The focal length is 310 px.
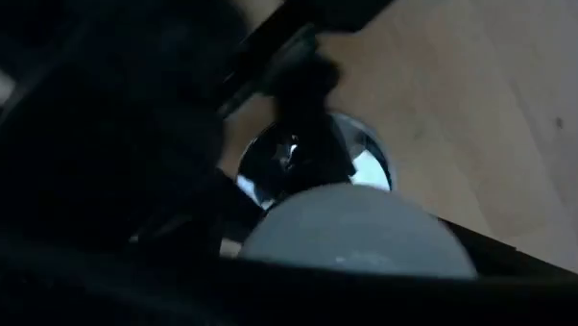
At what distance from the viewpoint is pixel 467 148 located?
18.9cm

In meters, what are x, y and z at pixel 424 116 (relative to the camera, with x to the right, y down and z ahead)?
(0.082, -0.028, 0.188)

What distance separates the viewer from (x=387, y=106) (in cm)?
19.0

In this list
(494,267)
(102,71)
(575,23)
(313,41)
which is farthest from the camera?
(575,23)

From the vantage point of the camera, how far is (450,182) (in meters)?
0.195

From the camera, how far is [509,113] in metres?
0.180

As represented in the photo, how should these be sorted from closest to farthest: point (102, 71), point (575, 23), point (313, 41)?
point (102, 71) → point (313, 41) → point (575, 23)

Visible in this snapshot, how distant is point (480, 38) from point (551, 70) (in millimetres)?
42

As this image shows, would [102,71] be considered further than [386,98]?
No

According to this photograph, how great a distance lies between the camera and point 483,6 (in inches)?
6.67

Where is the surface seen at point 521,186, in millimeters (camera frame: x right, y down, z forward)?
(141, 14, 189)

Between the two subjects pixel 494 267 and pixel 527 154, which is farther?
pixel 527 154

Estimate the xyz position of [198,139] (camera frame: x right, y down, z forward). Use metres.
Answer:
(-0.018, -0.004, 0.061)

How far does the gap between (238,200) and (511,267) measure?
0.097 meters

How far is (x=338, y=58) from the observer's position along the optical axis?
187 mm

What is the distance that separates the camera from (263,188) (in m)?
0.167

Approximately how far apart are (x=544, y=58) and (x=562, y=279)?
0.160m

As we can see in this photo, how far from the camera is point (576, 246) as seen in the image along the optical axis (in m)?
0.192

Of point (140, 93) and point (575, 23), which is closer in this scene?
point (140, 93)

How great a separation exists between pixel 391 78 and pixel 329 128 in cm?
7.7

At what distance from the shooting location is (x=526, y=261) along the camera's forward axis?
69 millimetres

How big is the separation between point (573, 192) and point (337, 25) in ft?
0.615
